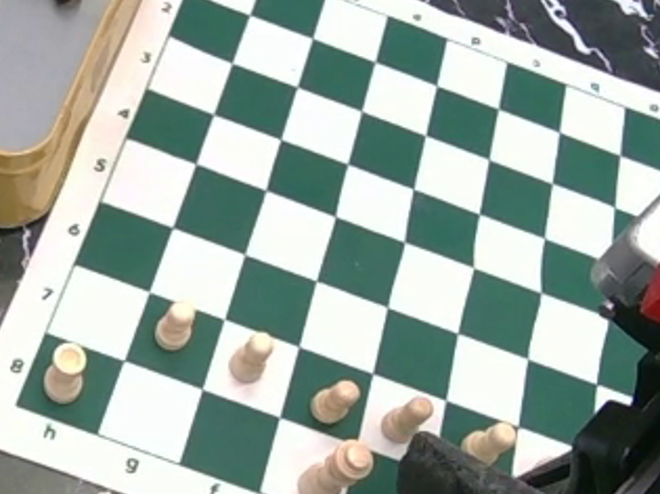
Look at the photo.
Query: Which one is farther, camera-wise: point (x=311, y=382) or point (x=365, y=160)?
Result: point (x=365, y=160)
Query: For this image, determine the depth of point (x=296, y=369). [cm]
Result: ~42 centimeters
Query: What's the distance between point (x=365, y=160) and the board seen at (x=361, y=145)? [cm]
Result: ~1 centimeter
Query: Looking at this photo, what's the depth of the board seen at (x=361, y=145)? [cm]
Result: ~50 centimeters
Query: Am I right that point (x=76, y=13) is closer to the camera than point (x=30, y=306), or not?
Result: no
